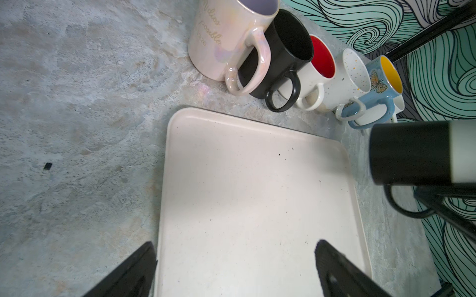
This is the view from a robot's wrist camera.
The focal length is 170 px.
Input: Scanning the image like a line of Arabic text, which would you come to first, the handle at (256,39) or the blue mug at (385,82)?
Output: the blue mug
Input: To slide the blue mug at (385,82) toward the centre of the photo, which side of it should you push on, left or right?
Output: right
